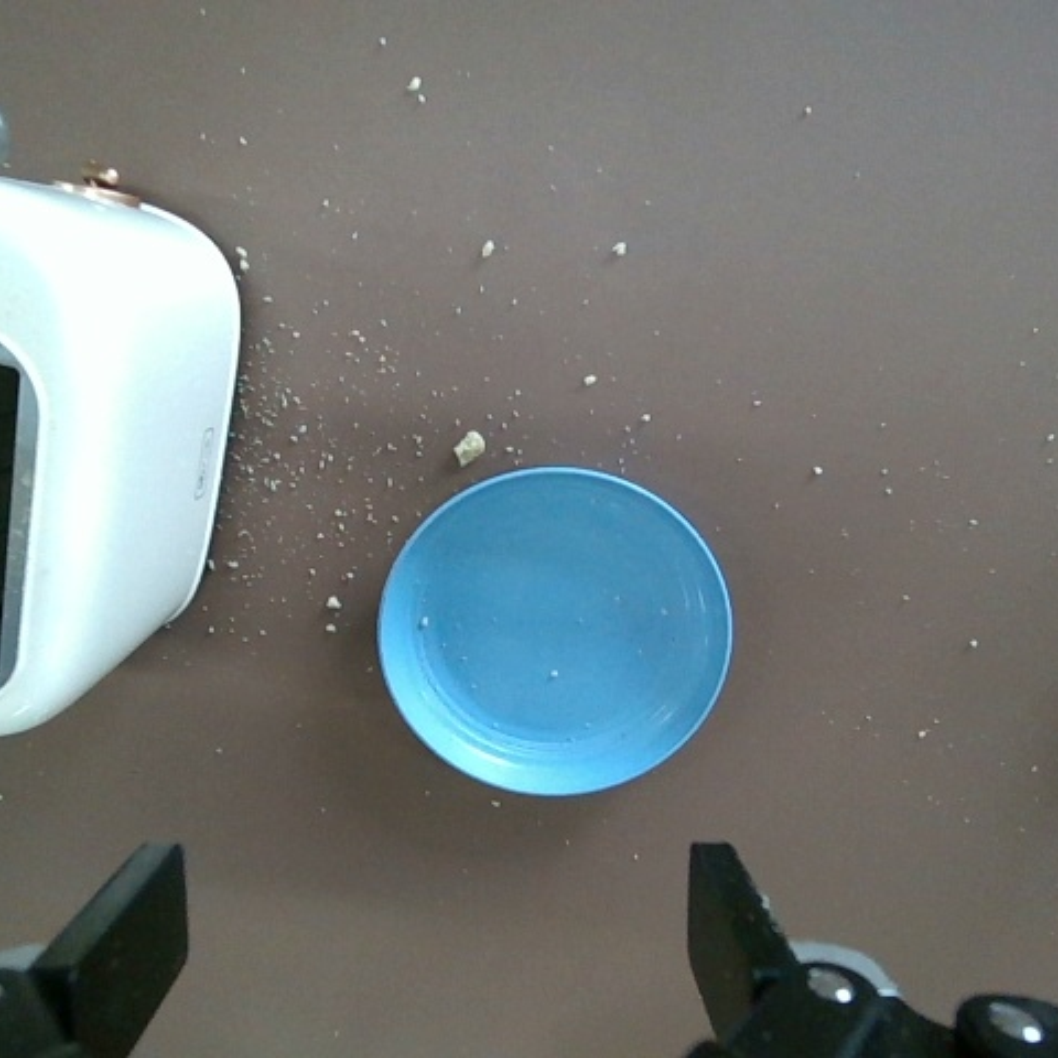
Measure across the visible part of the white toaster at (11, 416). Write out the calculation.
Physical span: about 21.3 cm
Edge pixels: (11, 179), (11, 732)
Span in pixels = 732 - 179 = 553 px
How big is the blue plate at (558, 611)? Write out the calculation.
Physical span: about 19.5 cm
Edge pixels: (380, 631), (730, 631)
Span in pixels = 730 - 380 = 350 px
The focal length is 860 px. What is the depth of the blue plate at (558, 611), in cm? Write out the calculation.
Depth = focal length * physical span / span in pixels = 860 * 19.5 / 350 = 47.9 cm
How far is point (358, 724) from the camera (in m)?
0.520
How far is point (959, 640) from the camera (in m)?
0.497
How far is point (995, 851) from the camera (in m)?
0.537
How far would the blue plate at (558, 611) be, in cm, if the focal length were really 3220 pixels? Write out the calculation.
Depth = focal length * physical span / span in pixels = 3220 * 19.5 / 350 = 179.4 cm
